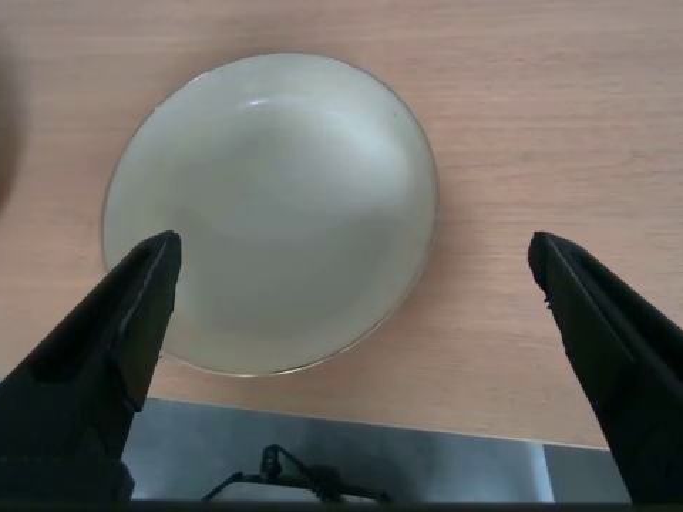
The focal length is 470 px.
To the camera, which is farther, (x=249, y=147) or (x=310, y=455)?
(x=310, y=455)

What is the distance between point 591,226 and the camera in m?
0.198

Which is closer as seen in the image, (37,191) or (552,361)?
(552,361)

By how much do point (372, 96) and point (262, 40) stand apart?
0.089m

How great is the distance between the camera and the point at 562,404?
0.578ft

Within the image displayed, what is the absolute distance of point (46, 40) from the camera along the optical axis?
10.92 inches

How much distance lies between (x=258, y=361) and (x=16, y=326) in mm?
126

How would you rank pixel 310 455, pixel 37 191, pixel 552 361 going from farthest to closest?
pixel 310 455, pixel 37 191, pixel 552 361

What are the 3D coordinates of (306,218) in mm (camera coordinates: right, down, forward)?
(-16, -17, 214)

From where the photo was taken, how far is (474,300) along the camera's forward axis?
0.193m

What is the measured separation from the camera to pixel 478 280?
0.195 m

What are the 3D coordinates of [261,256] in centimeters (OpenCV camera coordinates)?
(-3.7, 0.0, 21.0)

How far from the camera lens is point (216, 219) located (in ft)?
0.718

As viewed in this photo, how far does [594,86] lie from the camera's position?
0.727 feet

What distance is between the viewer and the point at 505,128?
219 mm

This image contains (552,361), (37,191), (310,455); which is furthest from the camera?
(310,455)

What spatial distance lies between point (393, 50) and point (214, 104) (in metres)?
0.098

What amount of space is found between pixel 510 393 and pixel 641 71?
0.165m

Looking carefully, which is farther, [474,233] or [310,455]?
[310,455]

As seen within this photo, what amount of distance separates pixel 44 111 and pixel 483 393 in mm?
274

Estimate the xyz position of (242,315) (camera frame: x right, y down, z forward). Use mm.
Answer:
(-43, 26, 199)

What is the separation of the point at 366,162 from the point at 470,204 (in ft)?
0.167

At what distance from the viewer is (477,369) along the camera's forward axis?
18.3 centimetres
